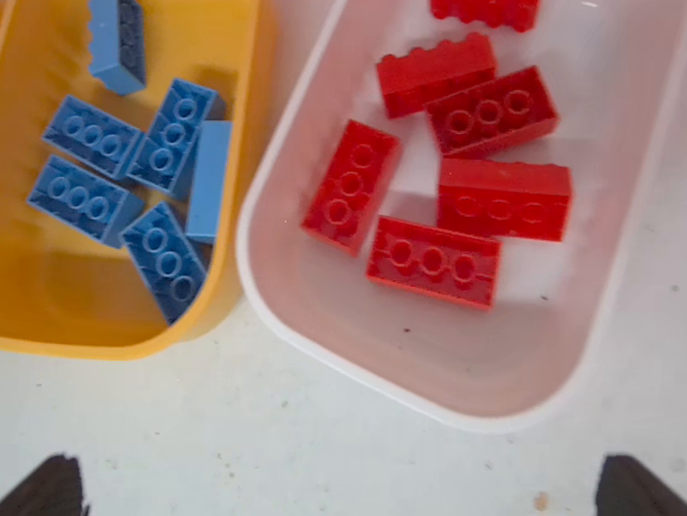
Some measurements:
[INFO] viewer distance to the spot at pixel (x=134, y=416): 328 millimeters.
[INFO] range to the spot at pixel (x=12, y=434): 340 millimeters.
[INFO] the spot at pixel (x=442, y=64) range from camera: 291 millimeters.
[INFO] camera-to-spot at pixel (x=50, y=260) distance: 351 millimeters.
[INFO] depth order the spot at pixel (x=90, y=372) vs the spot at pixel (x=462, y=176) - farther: The spot at pixel (x=90, y=372).
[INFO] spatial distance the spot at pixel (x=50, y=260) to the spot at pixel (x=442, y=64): 263 millimeters.
